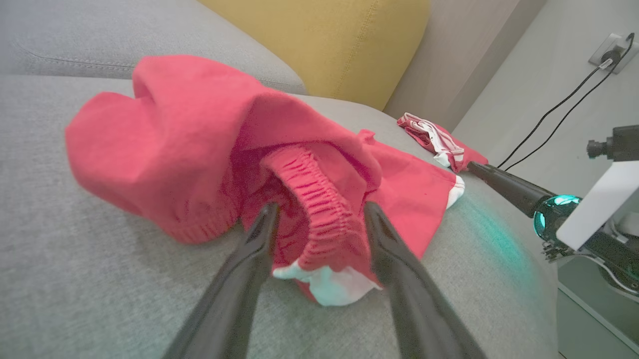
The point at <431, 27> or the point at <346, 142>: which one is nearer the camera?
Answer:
the point at <346, 142>
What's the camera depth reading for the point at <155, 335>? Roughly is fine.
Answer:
9 cm
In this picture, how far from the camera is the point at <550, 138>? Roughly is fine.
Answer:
77 cm
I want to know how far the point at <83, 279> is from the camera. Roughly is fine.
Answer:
9 cm
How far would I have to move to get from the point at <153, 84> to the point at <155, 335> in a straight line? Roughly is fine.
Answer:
11 cm
